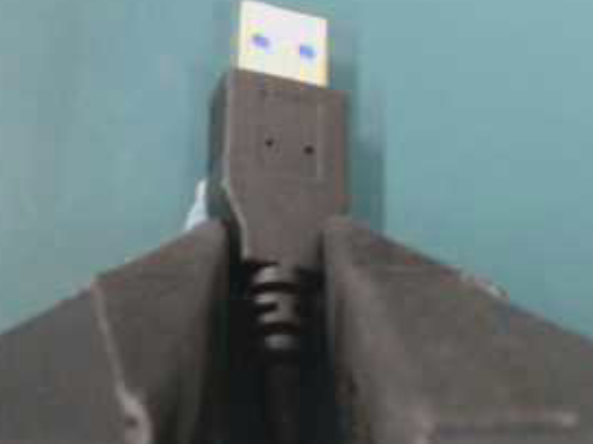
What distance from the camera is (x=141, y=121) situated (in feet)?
0.54

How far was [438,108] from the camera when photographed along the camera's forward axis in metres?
0.17

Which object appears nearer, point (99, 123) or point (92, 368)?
point (92, 368)

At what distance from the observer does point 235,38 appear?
0.17 m

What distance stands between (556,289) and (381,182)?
0.075 feet

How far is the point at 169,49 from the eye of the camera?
169 mm

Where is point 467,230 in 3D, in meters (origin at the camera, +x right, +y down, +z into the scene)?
(0.019, 0.001, 0.160)

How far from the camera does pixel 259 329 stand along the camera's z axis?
161 millimetres

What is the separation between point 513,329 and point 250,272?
0.06 metres

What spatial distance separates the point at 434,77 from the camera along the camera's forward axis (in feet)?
0.56

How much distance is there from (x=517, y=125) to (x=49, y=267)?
57 mm

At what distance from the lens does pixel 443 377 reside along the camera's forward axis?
3.72 inches

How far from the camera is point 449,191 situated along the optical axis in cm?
16.2

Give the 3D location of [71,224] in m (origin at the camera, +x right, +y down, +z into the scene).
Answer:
(-0.025, 0.000, 0.157)

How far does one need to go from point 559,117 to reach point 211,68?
4.1 centimetres

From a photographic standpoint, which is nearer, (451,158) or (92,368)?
(92,368)

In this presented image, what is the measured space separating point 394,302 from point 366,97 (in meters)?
0.06

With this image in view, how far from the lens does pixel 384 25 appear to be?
0.17 m

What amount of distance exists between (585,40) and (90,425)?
108 mm

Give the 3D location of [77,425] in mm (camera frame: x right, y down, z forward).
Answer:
(-13, 12, 83)
